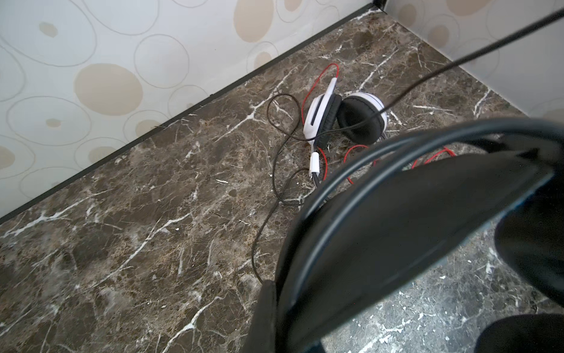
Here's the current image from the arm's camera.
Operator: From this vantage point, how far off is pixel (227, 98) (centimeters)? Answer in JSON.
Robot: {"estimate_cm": 49.4}
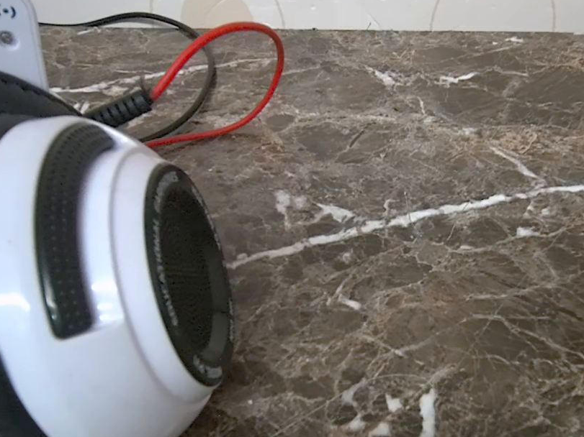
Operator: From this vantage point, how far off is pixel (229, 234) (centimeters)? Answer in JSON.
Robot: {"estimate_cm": 25.2}
